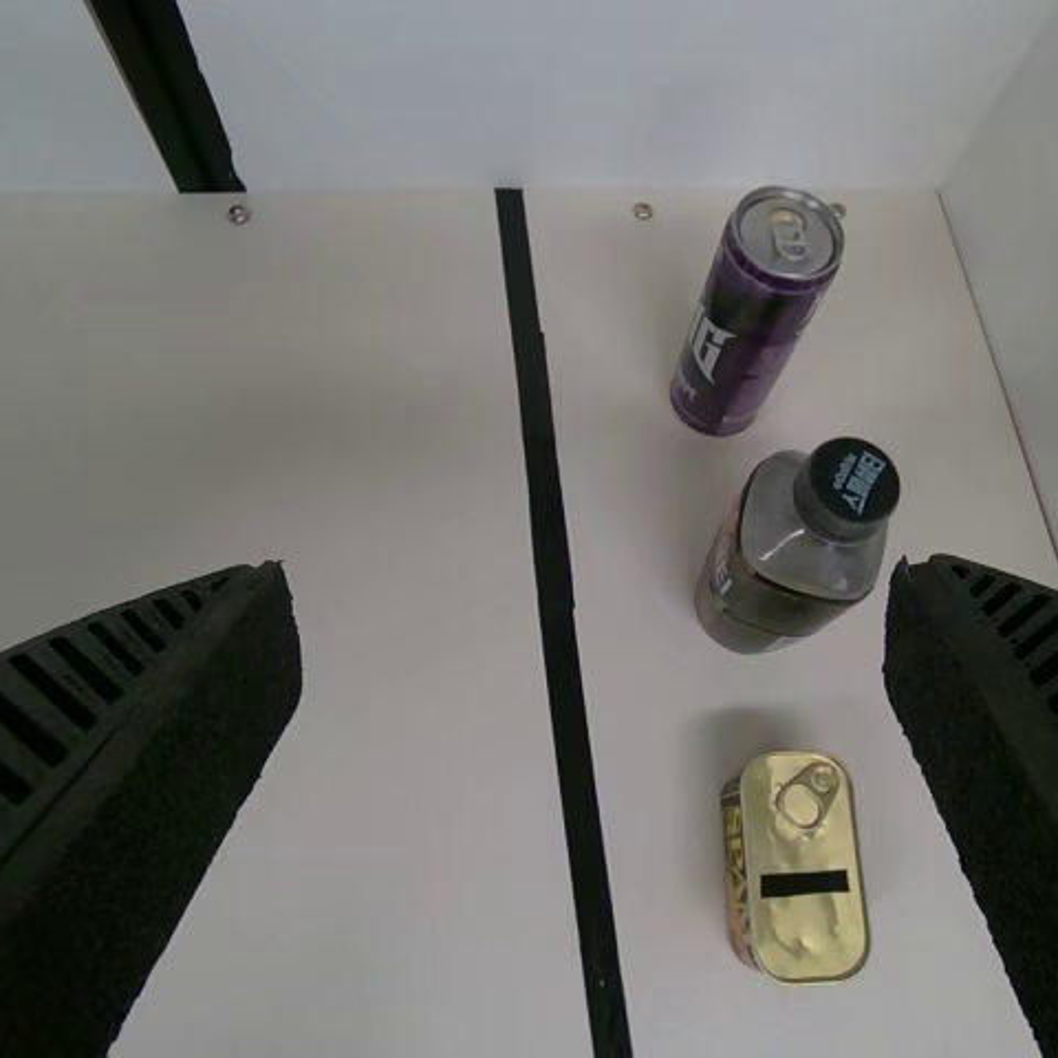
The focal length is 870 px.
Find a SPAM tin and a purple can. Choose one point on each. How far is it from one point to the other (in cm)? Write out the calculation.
SPAM tin: at (796, 882), depth ~ 39.7 cm
Purple can: at (748, 333), depth ~ 43.3 cm
Offset across the image ~ 26.1 cm
Depth offset = 43.3 - 39.7 = 3.6 cm
Straight-line distance = sqrt(offset across the image**2 + depth offset**2) = sqrt(26.1**2 + 3.6**2) = 26.3 cm
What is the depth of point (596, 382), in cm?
53.1
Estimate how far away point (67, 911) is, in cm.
6.5
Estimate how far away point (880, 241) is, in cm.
61.3
